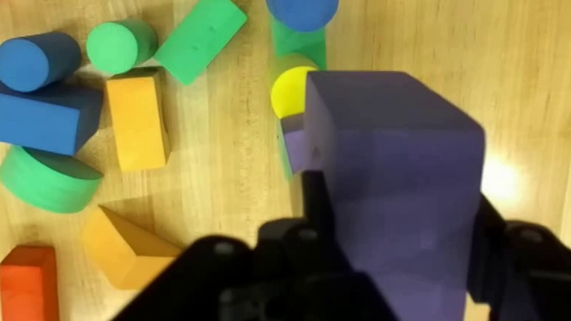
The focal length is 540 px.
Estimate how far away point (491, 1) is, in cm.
47.7
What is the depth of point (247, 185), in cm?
50.3
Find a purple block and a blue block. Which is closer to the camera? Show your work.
Purple block: at (393, 141), depth ≈ 13.2 cm
Blue block: at (43, 119), depth ≈ 39.7 cm
Depths: 13.2 < 39.7
Closer: purple block
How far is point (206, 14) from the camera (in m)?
0.421
